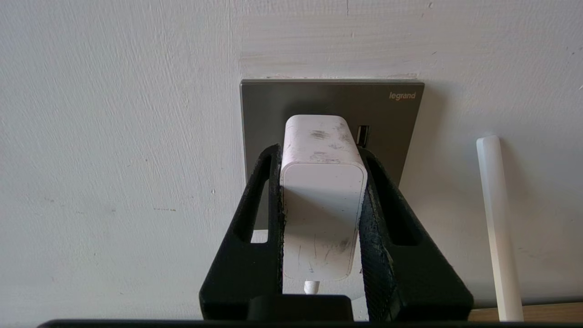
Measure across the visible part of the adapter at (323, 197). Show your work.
True size ≈ 7.0 cm
Endpoints: (323, 115), (323, 280)
Apparent size = 280 − 115 = 165 px
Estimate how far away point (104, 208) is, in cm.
17.5
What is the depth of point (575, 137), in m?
0.17
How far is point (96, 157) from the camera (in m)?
0.16
